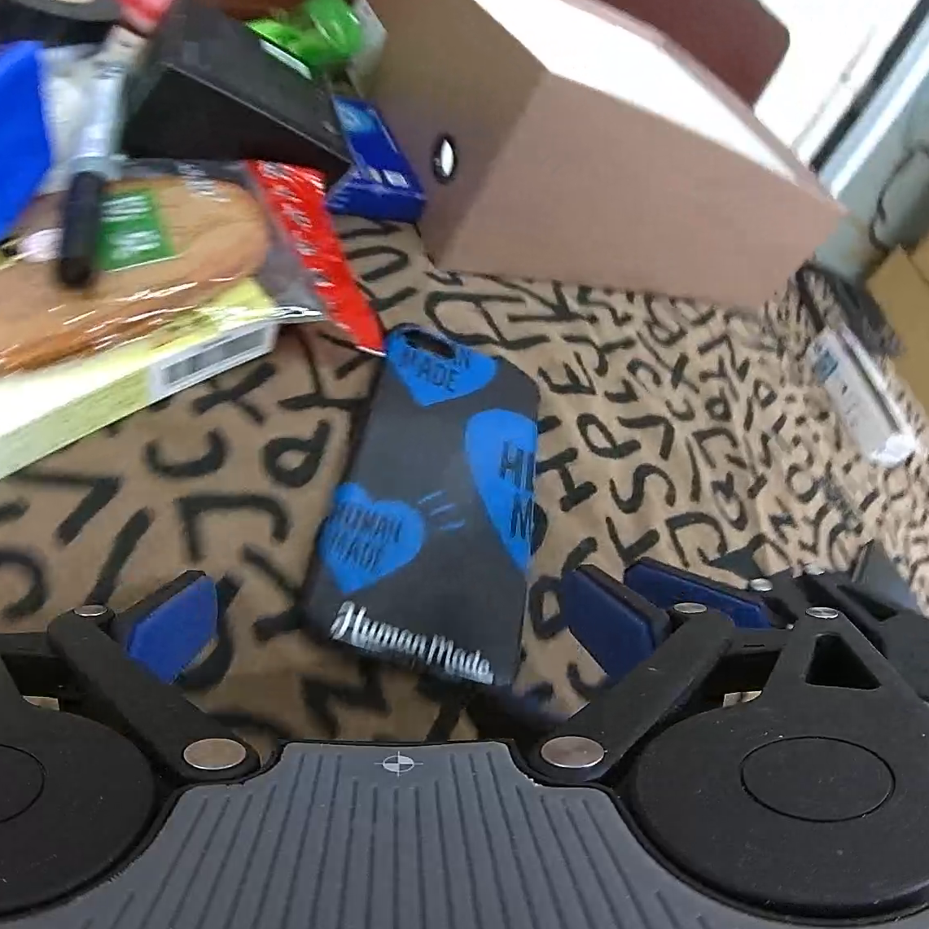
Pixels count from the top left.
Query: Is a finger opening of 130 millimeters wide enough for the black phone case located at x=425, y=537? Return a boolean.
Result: true
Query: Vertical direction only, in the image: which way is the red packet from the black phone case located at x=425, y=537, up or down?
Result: up
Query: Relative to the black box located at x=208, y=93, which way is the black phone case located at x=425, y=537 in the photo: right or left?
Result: right
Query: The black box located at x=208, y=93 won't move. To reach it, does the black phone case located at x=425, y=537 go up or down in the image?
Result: up
